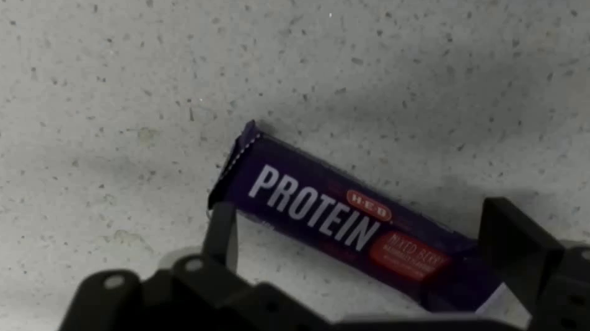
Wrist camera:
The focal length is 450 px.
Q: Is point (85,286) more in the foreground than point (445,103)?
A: Yes.
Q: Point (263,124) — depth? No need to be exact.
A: 20 cm.
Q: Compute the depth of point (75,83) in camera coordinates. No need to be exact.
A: 19 cm.
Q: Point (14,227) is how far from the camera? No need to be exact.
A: 23 cm.
